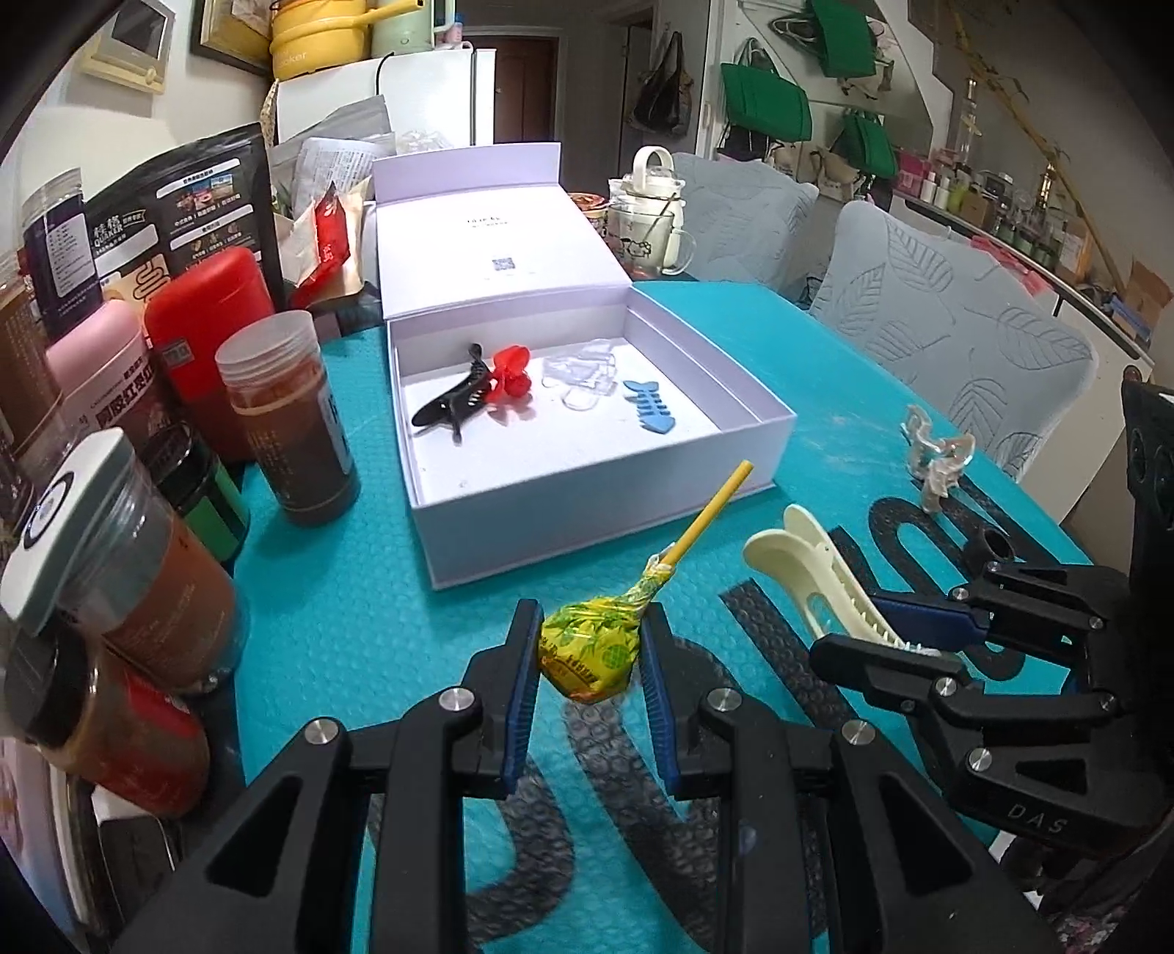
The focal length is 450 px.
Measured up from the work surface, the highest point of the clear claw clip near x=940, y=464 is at 40 mm.
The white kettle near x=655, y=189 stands 161 mm high.
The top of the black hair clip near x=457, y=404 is 25 mm above the work surface.
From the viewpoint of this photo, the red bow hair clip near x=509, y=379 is 314 mm away.
